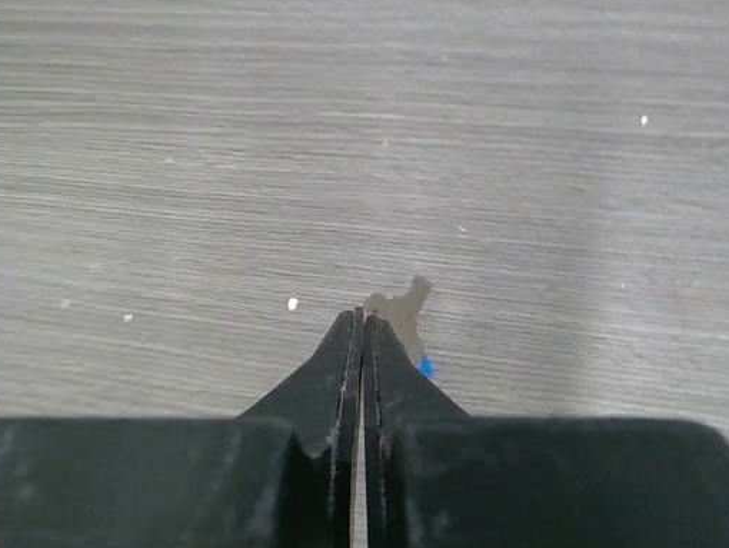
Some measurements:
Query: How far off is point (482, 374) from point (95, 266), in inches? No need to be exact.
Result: Roughly 7 inches.
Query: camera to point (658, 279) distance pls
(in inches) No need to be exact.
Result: I'd say 9 inches.
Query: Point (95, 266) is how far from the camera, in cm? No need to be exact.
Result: Depth: 27 centimetres.
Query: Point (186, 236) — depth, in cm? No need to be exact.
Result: The depth is 26 centimetres.
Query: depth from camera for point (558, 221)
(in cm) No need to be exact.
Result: Maybe 24 centimetres.
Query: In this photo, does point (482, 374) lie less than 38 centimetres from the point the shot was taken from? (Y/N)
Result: Y.
